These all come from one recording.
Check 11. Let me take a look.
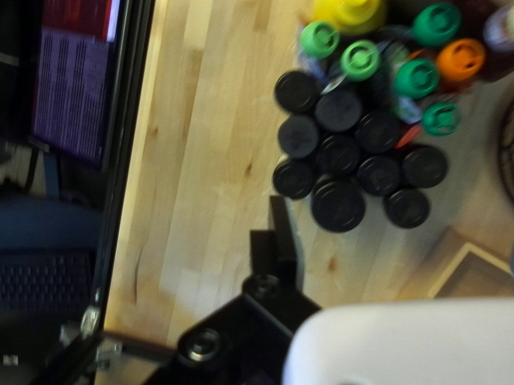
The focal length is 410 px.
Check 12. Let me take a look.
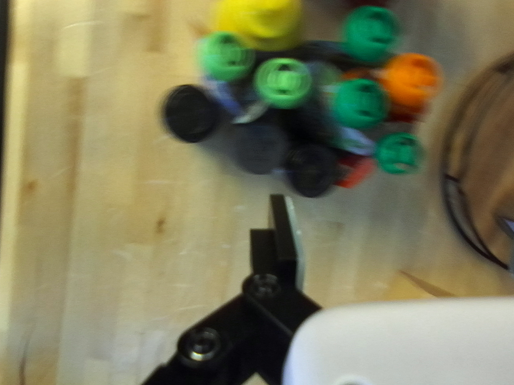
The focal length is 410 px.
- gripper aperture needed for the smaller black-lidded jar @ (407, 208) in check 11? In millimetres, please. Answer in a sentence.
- To fit around the smaller black-lidded jar @ (407, 208) in check 11, the fingers should spread 44 mm.
